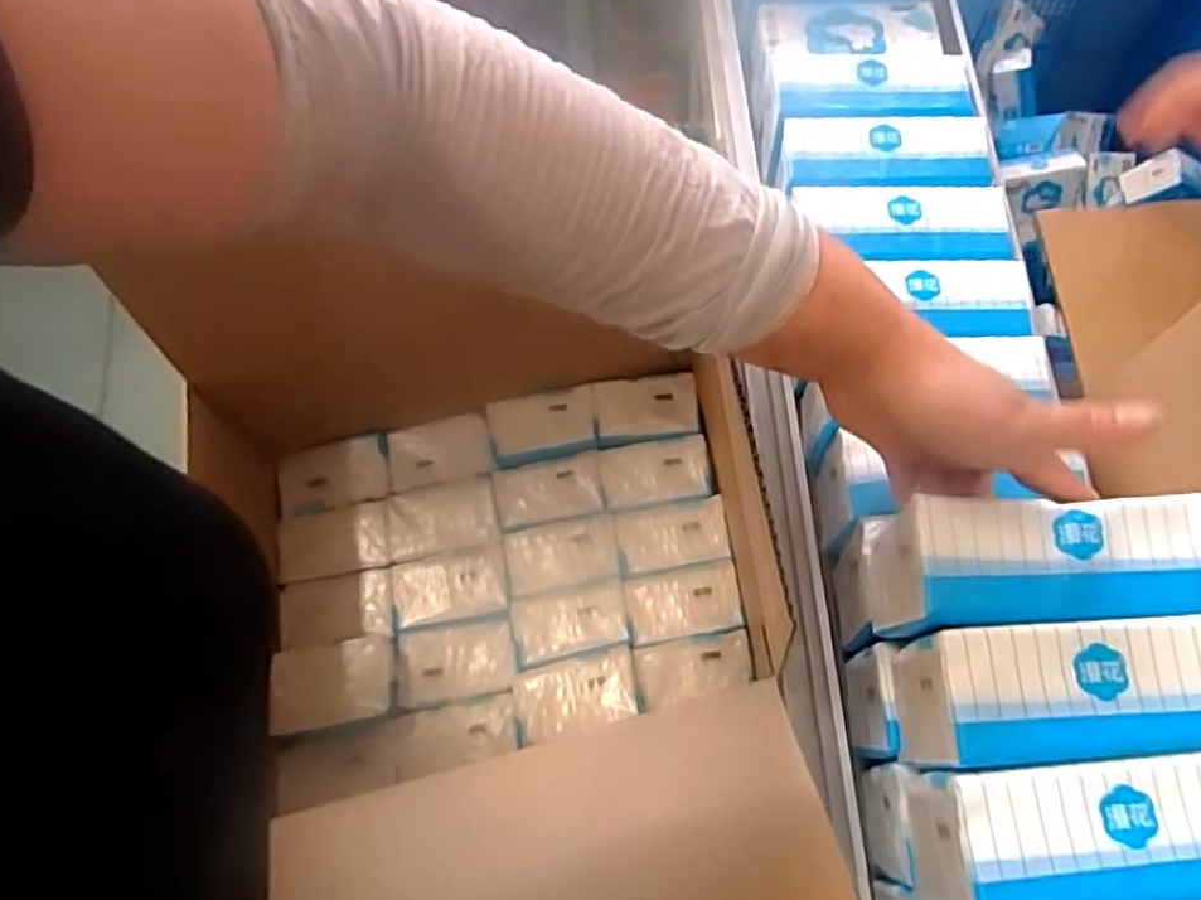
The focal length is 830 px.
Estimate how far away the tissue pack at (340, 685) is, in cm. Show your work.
Endpoints: (270, 697), (395, 673)
True span ≈ 9.0 cm
Span in the image = sqrt((395 - 270)^2 + (697 - 673)^2) = 127 px
Distance = focal length * true span / span in the image = 830 * 9.0 / 127 = 58.8 cm
